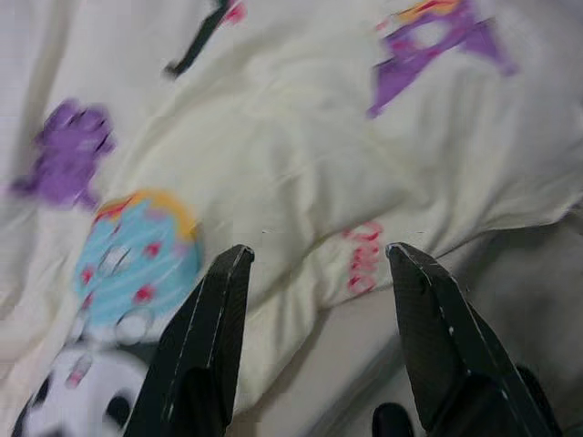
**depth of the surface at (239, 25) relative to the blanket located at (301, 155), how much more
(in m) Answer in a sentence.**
That's about 0.058 meters.

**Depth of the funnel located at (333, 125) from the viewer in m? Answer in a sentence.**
I'd need a view that shows the funnel, and this one doesn't.

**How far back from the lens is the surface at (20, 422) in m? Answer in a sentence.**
It's about 0.267 meters away.

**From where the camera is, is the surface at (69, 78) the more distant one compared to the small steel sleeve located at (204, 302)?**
I don't see any small steel sleeve in this image.

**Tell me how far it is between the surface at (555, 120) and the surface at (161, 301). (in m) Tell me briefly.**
Roughly 0.358 meters.

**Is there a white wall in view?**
nope

